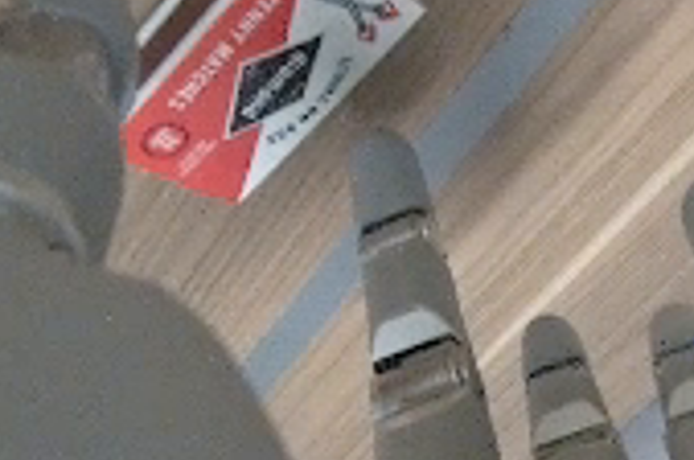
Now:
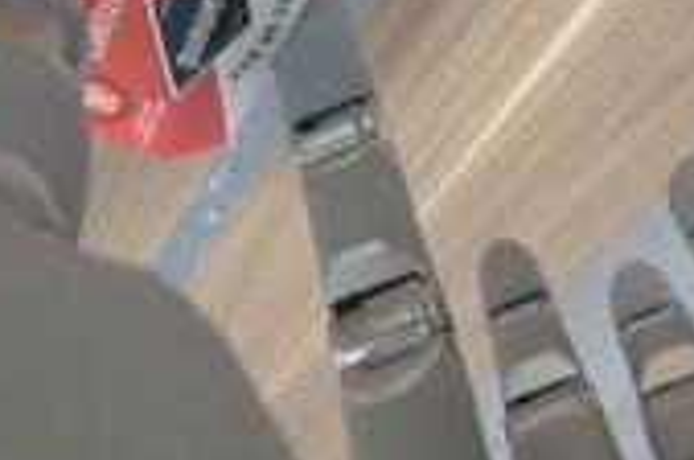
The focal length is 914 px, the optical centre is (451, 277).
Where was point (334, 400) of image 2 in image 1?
out of view
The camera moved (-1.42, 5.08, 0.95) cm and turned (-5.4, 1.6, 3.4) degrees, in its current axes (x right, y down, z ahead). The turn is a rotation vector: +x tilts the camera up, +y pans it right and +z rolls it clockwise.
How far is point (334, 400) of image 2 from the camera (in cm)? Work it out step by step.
In image 1: out of view, so can't triangulate
Depth ≈ 44.6 cm
